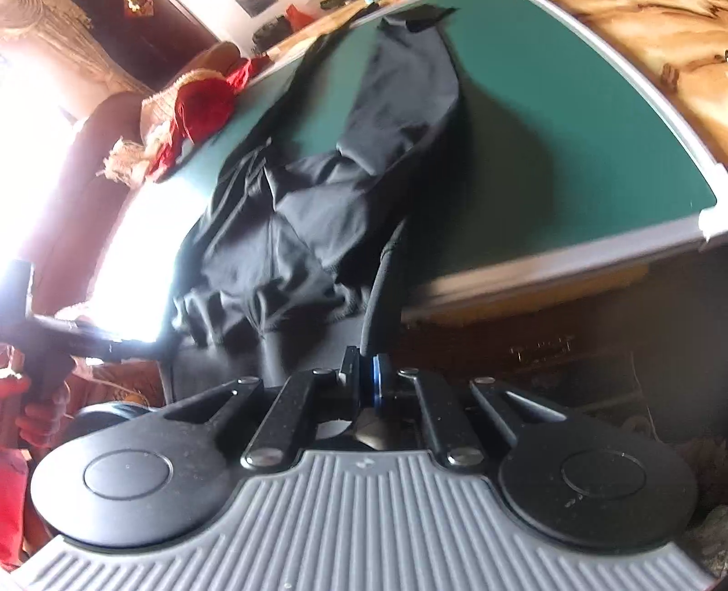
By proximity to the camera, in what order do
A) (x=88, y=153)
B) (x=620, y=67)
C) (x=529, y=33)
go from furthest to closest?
(x=88, y=153), (x=529, y=33), (x=620, y=67)

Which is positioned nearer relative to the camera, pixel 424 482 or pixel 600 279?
pixel 424 482

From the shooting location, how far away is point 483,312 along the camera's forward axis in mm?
193

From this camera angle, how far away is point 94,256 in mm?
1136

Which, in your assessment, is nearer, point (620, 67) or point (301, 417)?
point (301, 417)

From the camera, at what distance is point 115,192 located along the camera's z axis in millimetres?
1279

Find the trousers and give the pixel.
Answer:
(318, 204)

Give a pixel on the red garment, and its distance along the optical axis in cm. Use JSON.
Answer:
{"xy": [204, 105], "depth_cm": 57.0}

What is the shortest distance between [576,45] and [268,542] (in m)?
0.42

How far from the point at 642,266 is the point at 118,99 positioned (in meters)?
2.42

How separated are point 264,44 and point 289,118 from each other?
2.02 metres

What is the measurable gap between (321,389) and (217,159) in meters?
0.53

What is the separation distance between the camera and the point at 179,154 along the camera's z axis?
606 mm

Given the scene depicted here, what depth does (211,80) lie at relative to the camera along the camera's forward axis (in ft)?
1.90

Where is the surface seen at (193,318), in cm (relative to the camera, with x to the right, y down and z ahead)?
(-16.5, 3.9, 29.2)

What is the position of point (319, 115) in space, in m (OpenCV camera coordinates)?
(-0.060, -0.202, 0.387)

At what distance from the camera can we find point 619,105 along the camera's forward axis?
19.4 cm

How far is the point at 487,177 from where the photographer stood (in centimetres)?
22.9

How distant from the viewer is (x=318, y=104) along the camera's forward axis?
40.3cm
